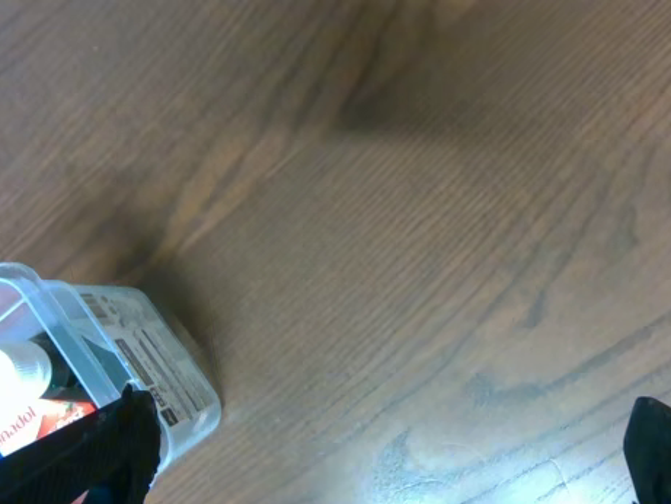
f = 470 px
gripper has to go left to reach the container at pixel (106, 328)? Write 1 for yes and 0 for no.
1

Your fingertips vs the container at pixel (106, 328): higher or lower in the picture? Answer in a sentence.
In the picture, the fingertips appear lower than the container at pixel (106, 328).

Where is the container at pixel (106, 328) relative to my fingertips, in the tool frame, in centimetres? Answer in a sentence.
The hand-frame displacement from the fingertips to the container at pixel (106, 328) is 15 cm to the left, 6 cm down and 14 cm forward.

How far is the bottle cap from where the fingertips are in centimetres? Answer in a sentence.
From the fingertips, the distance to the bottle cap comes to 20 cm.

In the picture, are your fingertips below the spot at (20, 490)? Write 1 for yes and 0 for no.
0.

